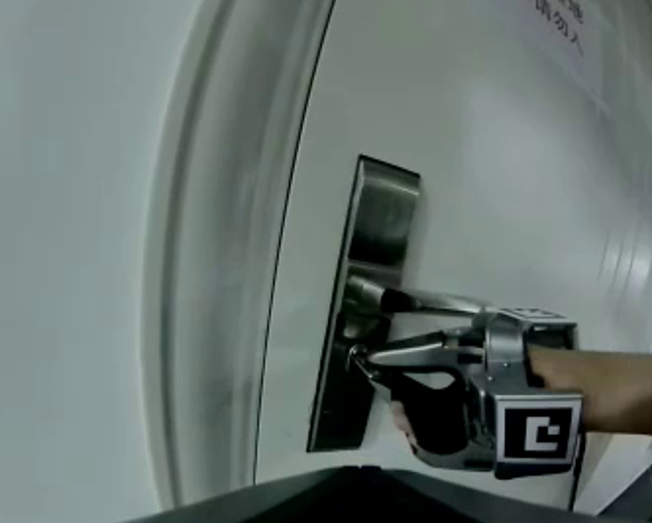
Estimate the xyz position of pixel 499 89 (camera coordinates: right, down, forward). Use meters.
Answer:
(0.211, -0.228, 0.328)

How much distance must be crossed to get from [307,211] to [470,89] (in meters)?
0.246

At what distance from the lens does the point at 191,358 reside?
241 mm

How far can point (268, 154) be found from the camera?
0.261 meters

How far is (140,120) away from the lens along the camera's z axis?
0.213 m

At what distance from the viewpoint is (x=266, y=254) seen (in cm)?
27.2

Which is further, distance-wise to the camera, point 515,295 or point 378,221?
point 515,295

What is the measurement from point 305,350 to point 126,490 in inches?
10.07

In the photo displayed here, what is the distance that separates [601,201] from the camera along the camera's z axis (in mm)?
414

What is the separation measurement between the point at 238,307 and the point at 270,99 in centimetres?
18.5

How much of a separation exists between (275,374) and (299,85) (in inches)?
11.00

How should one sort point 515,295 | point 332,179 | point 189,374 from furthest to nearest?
1. point 515,295
2. point 332,179
3. point 189,374

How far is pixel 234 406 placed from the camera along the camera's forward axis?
271 mm

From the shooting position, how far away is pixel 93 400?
8.64 inches

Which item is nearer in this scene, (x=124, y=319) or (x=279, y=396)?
(x=124, y=319)

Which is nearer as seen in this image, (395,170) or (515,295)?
(395,170)

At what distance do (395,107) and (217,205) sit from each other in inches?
7.90

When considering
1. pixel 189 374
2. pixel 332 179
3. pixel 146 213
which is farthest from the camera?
pixel 332 179

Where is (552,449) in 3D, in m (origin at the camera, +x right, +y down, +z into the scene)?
(0.144, 0.113, 0.131)

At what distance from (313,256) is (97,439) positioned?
0.283 meters

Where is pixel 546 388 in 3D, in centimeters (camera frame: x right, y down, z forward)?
(15.2, 8.1, 15.8)

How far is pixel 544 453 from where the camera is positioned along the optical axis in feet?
0.437

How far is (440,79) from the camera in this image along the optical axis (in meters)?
0.305
